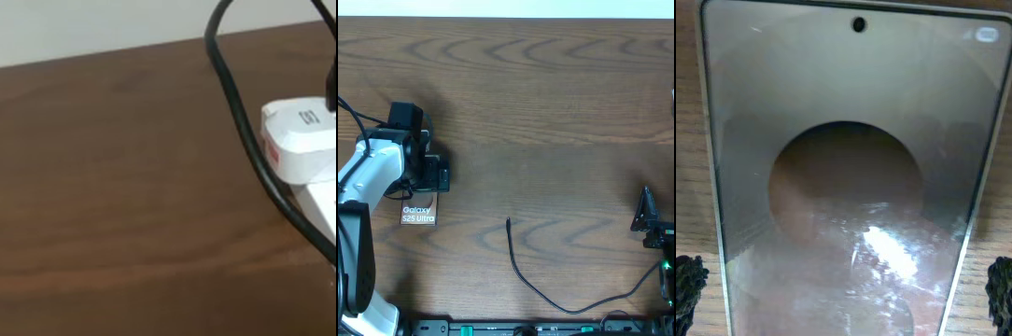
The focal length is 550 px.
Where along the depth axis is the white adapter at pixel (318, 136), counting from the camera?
33.6 cm
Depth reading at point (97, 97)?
51.1 cm
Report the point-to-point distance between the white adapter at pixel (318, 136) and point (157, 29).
30.7 cm
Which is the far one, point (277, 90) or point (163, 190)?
point (277, 90)
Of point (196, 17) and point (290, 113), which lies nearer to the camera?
point (290, 113)
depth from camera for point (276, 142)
34.1 cm
